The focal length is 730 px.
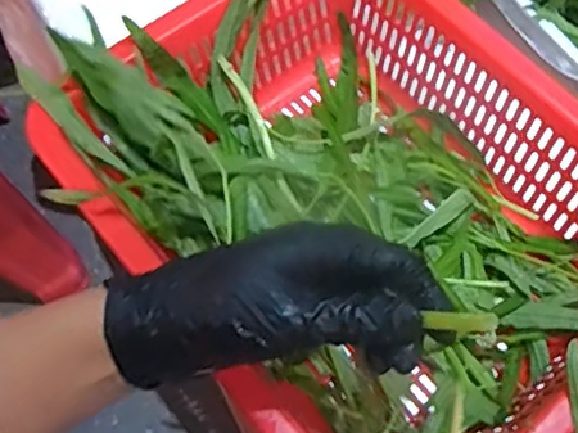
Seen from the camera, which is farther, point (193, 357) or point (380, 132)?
point (380, 132)

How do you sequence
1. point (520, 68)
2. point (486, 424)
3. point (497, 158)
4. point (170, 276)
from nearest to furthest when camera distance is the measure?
point (170, 276)
point (486, 424)
point (520, 68)
point (497, 158)

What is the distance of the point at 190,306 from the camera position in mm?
298

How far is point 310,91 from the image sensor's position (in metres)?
0.583

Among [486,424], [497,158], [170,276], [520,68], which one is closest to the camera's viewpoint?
[170,276]

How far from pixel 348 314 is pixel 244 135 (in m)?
0.262

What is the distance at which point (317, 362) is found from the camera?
48.1 centimetres

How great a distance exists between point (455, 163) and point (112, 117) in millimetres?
236

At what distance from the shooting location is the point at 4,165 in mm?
1280

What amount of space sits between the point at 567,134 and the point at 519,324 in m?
0.127

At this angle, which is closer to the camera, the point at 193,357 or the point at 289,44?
the point at 193,357

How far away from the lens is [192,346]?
30.7 centimetres

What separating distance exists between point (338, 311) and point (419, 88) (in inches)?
11.94

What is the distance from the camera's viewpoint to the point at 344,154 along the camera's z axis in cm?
52.1

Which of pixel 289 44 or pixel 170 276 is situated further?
pixel 289 44

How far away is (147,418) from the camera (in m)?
1.043

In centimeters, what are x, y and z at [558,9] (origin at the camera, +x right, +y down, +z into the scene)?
(20.9, -16.1, 55.1)

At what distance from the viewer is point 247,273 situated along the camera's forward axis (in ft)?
0.983

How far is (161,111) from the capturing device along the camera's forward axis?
17.63 inches

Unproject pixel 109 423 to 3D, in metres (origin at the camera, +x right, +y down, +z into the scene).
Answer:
(-0.247, 0.289, 1.047)

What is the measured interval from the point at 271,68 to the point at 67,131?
0.176 meters

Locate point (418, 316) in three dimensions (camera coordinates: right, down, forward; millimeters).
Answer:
(52, 40, 291)

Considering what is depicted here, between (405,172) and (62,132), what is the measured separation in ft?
0.757
